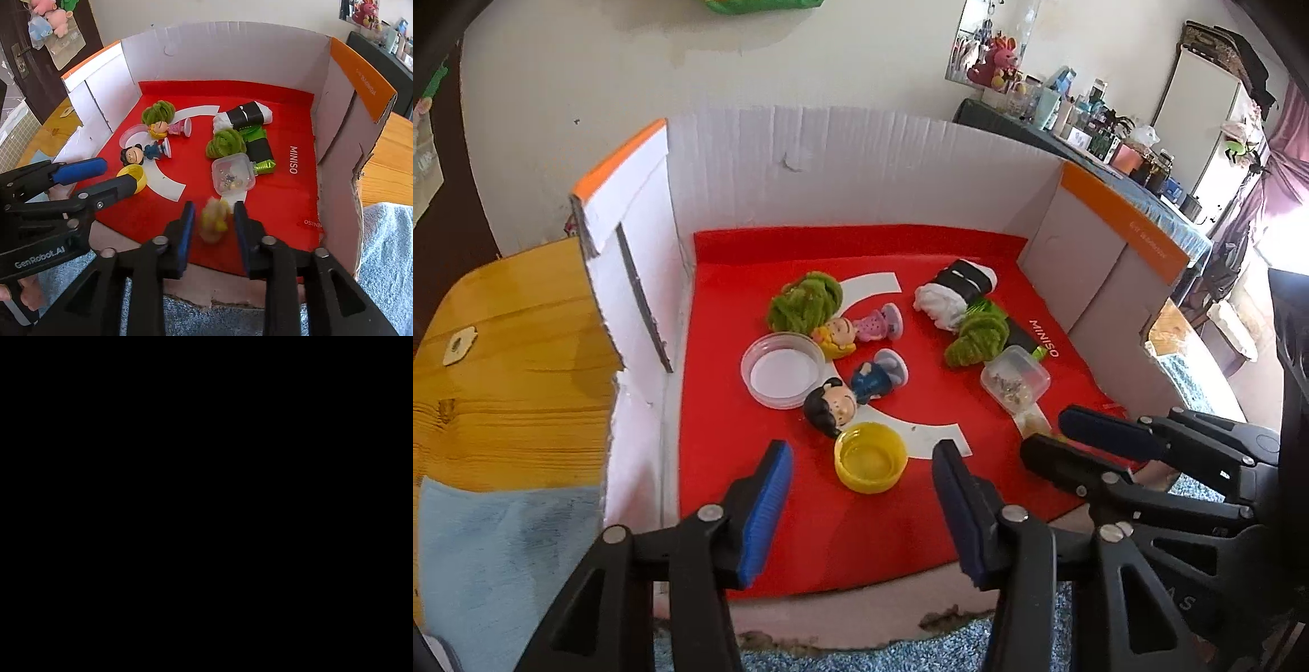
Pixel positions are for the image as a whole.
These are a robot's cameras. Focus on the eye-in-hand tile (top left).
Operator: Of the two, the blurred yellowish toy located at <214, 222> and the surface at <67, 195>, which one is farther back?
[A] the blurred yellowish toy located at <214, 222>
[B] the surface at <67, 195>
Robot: B
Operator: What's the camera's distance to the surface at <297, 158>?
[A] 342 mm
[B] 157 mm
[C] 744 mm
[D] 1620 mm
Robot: B
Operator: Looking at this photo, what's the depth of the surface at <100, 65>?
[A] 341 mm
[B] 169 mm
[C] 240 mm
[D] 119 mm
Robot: B
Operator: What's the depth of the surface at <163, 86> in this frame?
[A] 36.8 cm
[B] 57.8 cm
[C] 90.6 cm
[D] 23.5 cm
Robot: D
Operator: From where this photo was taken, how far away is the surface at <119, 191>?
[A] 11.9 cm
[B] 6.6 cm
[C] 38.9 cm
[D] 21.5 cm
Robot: A
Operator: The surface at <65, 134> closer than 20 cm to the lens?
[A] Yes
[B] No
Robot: B
